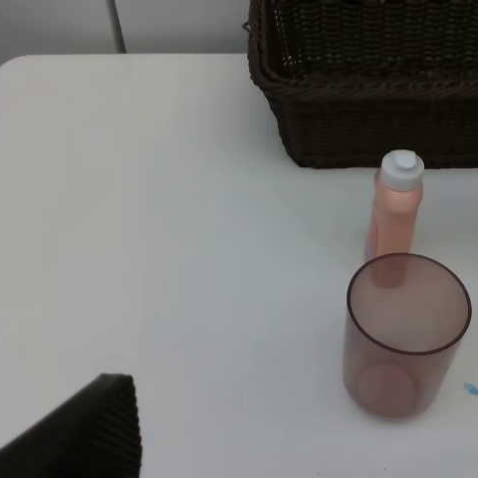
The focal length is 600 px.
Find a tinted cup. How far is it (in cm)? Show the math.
Pixel: (407, 334)
Endpoints: (345, 332), (460, 339)
Apparent span = √((460 - 345)² + (339 - 332)²) = 115 px
True span ≈ 6.5 cm
Depth = focal length × true span / apparent span = 600 × 6.5 / 115 = 33.9 cm
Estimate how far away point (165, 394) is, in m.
0.41
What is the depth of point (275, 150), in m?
0.58
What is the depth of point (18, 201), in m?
0.53
